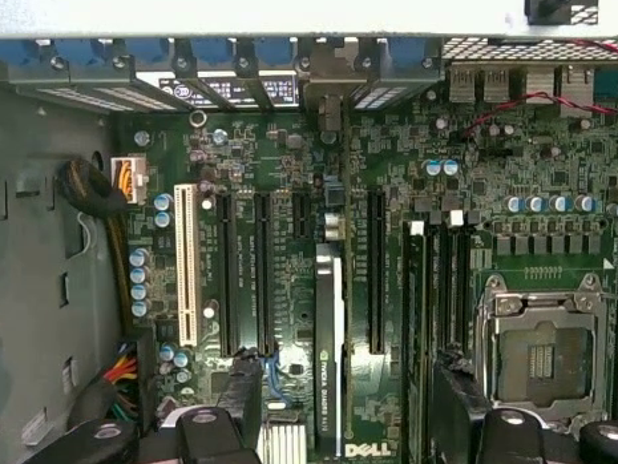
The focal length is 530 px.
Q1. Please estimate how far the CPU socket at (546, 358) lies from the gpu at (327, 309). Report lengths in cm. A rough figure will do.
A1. 15 cm

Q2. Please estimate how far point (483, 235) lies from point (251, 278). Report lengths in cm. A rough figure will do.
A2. 13 cm

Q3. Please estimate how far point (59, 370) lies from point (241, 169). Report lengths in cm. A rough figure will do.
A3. 13 cm

